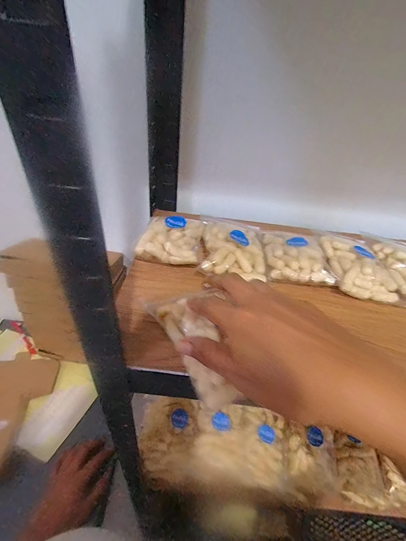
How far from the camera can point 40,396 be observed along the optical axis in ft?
1.916

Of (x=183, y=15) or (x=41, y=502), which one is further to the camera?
(x=41, y=502)

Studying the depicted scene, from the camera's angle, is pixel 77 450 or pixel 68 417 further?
pixel 68 417

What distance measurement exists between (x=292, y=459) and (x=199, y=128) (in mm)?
556

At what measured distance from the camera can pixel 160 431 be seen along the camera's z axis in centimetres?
43.7

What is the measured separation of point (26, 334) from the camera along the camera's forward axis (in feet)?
2.279

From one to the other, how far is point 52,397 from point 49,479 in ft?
0.518

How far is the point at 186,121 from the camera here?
15.23 inches

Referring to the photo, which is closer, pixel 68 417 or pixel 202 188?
pixel 202 188

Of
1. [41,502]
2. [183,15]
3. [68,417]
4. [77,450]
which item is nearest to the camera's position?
[183,15]

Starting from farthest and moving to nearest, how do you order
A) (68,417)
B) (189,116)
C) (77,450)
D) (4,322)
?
1. (4,322)
2. (68,417)
3. (77,450)
4. (189,116)

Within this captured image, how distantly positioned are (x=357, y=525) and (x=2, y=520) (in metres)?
0.838

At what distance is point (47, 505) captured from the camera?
0.440 metres

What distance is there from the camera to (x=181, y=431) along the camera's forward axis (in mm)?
443

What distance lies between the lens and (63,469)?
0.480m

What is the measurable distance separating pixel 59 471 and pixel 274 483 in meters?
0.377

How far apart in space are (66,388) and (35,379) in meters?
0.074

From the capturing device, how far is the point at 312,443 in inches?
17.79

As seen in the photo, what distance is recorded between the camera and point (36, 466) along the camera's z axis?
19.31 inches

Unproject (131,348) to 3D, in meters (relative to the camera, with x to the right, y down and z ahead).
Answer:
(-0.068, 0.074, 0.253)

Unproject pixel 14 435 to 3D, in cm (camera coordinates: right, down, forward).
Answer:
(-36.8, 32.2, 51.8)

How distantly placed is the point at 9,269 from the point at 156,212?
289 millimetres

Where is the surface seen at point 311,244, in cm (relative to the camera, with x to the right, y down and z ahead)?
(15.9, -3.8, 39.0)
